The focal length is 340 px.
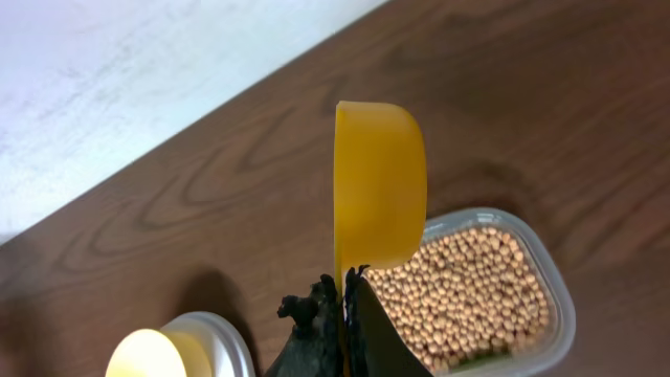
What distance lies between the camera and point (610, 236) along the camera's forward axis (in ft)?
0.90

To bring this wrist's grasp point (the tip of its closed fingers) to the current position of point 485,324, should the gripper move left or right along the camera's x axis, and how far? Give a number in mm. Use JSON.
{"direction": "right", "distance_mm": 115}

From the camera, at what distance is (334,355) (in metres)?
0.06

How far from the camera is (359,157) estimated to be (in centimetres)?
9.6

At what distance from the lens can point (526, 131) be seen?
0.32m

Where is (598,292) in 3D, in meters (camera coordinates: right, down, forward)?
(0.215, 0.086, 0.271)

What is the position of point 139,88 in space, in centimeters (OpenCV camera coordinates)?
(-23.3, -11.9, 40.9)

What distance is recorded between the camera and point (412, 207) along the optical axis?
3.84 inches

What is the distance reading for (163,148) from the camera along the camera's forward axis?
51.2cm

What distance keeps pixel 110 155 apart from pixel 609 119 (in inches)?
23.93

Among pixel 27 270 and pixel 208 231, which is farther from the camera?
pixel 27 270

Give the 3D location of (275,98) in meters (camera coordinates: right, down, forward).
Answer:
(-0.074, -0.116, 0.449)

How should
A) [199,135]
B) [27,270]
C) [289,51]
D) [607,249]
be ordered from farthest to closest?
[27,270]
[199,135]
[289,51]
[607,249]

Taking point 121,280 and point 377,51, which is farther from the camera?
point 121,280

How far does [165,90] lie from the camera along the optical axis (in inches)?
16.77

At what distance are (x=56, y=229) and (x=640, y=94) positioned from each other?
2.669 ft

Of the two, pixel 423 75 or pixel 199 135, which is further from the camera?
pixel 199 135

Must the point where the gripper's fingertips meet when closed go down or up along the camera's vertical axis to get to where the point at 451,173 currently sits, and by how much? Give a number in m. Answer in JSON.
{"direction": "up", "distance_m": 0.048}

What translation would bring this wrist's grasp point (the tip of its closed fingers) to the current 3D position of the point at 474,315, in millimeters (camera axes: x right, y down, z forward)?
(108, 62, 159)

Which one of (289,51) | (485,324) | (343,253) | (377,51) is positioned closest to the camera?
(343,253)

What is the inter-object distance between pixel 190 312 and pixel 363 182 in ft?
1.29

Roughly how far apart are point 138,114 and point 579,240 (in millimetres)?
512

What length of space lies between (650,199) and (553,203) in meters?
0.07

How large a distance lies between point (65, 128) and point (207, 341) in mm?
321

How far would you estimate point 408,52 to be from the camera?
15.12 inches

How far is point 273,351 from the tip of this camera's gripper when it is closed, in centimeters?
32.2

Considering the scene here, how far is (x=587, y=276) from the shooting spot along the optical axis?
10.87 inches
